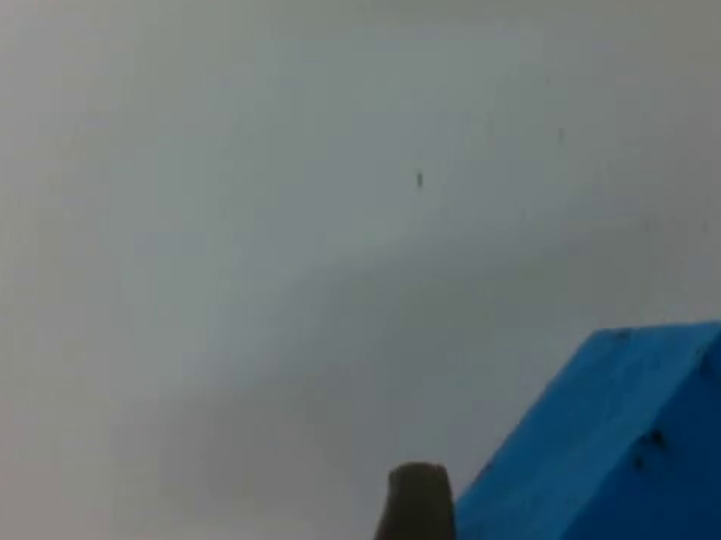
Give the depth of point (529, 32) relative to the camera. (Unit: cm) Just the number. 16.5
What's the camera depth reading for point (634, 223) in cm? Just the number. 16.5
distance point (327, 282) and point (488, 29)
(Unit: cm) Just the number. 5.4
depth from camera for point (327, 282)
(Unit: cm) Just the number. 16.0
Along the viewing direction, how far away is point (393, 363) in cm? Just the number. 16.0
